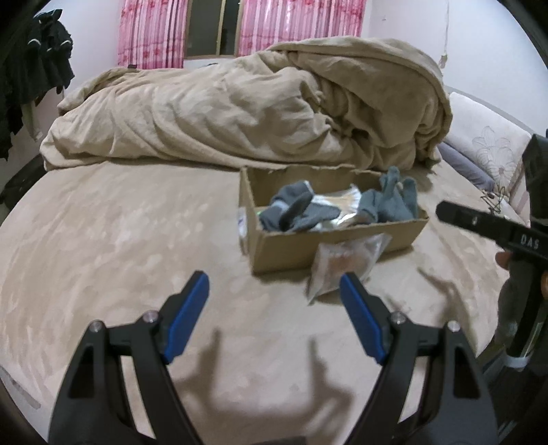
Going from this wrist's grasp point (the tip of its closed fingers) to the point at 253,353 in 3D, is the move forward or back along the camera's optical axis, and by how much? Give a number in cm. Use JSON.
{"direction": "forward", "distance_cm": 2.7}

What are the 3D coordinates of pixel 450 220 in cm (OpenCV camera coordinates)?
(14.6, -0.1, 12.7)

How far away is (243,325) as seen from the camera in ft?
0.579

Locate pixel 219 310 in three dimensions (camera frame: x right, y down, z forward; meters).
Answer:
(-0.051, 0.085, 0.183)

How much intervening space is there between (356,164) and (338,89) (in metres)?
0.181

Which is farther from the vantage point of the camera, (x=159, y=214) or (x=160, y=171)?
(x=160, y=171)

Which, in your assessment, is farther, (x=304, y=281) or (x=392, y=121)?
(x=392, y=121)

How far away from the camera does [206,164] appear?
40.6 cm

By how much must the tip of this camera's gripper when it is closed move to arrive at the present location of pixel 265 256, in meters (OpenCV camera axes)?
(-0.007, -0.001, 0.070)

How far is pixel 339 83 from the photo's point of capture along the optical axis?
35.8cm

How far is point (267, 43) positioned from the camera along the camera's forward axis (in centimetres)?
186.3

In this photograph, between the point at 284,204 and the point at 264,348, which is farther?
the point at 284,204

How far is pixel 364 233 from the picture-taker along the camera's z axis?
0.211 meters

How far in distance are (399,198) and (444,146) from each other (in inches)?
45.21

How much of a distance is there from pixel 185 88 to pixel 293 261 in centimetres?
42.1

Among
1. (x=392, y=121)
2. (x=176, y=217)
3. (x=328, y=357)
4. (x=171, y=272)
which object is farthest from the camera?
(x=392, y=121)

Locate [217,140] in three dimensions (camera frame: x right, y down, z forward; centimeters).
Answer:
(-10.7, -15.8, 37.6)

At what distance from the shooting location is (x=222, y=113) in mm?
356

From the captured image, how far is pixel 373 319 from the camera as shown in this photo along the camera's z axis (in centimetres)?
7.4

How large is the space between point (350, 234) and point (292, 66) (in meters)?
0.447

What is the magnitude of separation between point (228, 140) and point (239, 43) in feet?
8.284

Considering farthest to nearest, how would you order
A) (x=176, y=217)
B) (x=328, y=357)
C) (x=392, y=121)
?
(x=392, y=121) → (x=176, y=217) → (x=328, y=357)

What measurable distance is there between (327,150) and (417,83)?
0.255 m

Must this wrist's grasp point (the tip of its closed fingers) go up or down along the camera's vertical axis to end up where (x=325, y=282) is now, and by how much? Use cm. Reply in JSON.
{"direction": "down", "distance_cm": 2.3}

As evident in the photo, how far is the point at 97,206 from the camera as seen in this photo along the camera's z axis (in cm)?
26.7

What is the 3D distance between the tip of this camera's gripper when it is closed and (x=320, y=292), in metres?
0.090

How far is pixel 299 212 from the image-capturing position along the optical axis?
0.620 ft
